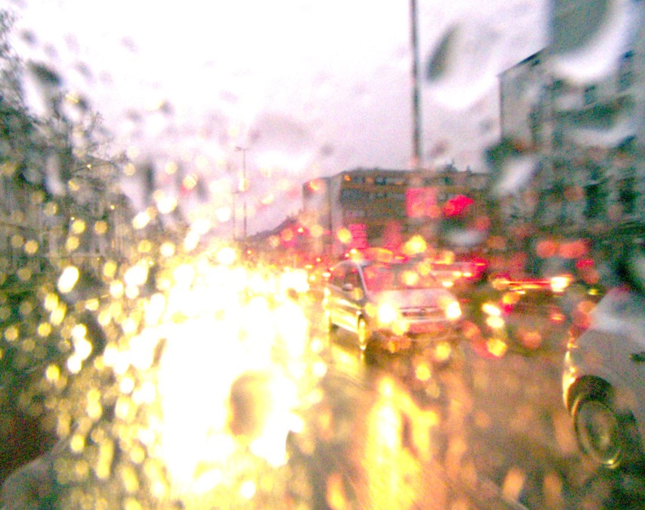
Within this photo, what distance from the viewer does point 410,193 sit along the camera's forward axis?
1499 cm

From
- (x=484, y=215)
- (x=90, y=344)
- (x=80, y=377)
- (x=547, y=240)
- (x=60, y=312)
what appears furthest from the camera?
(x=547, y=240)

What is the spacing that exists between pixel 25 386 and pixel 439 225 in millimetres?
10735

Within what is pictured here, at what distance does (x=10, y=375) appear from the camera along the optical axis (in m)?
8.63

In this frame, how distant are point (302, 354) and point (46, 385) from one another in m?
4.49

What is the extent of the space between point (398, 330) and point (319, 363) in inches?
59.0

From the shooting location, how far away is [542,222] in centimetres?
4515

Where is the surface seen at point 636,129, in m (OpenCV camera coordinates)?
(19.91, -8.08, 41.34)

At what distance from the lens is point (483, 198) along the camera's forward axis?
14784 mm

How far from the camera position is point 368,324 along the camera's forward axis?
33.2 feet

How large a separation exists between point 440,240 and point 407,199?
133cm

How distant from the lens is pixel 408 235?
15.1 meters

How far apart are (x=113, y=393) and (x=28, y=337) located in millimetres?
7727

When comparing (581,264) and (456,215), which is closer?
(456,215)

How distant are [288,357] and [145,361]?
2.62m

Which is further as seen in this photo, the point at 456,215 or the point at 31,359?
the point at 456,215

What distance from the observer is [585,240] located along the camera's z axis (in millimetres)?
45644

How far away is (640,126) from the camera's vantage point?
134 feet

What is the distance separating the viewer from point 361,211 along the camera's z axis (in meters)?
15.2

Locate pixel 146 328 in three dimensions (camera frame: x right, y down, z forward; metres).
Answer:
(-4.86, 2.02, 14.70)

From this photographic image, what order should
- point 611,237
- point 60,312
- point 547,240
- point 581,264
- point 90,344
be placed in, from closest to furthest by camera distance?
point 90,344
point 60,312
point 611,237
point 581,264
point 547,240

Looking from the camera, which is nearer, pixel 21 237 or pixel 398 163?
pixel 398 163

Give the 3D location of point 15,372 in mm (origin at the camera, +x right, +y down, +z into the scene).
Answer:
(-5325, 2039, 8878)
